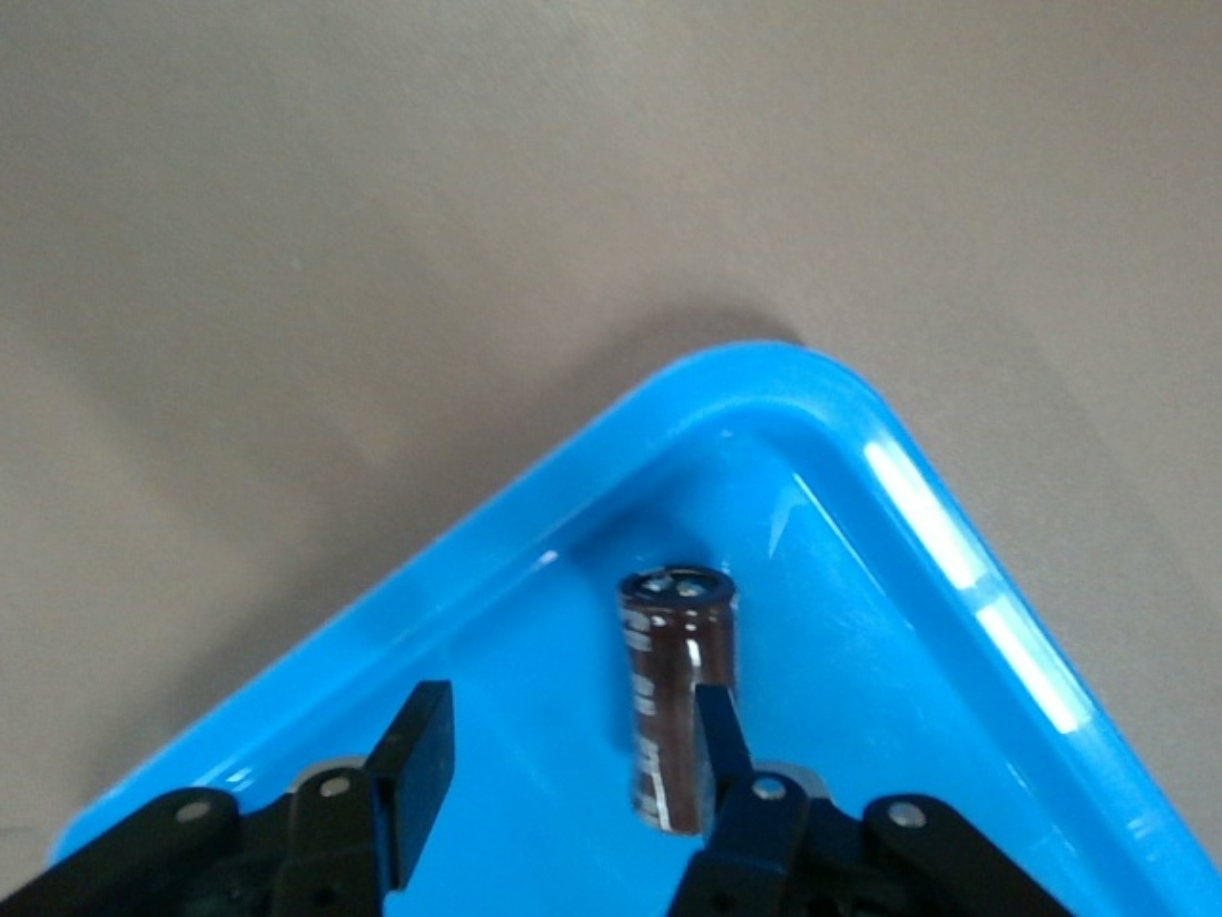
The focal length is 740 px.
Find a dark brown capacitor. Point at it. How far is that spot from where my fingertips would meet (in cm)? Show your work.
Where the fingertips would meet: pixel (570, 746), depth ≈ 16.4 cm
Dark brown capacitor: pixel (678, 694), depth ≈ 17.4 cm
Forward = object depth − fingertip depth = 17.4 − 16.4 = 1.0 cm
Right of the fingertips ≈ 2.5 cm
Down from the fingertips ≈ -0.9 cm
Total distance = √(forward² + right² + down²) = √(1.0² + 2.5² + (-0.9)²) = 2.8 cm
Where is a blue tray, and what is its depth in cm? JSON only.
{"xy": [917, 633], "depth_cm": 19.7}
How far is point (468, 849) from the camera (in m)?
0.221
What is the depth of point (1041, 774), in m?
0.192
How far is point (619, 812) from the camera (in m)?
0.215
